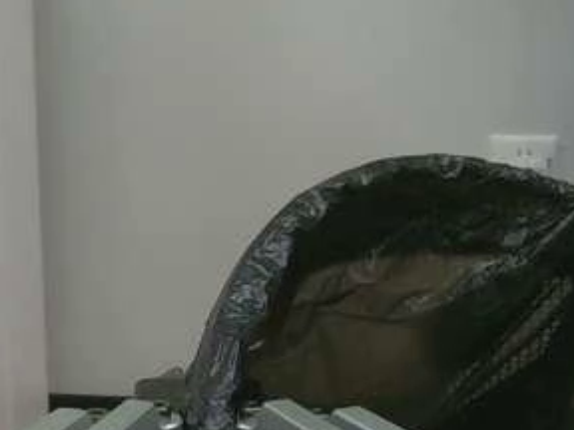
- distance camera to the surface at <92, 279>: 106.7 cm
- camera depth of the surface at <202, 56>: 101.0 cm
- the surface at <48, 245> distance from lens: 105.0 cm
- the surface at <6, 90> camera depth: 63.6 cm
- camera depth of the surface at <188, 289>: 107.9 cm
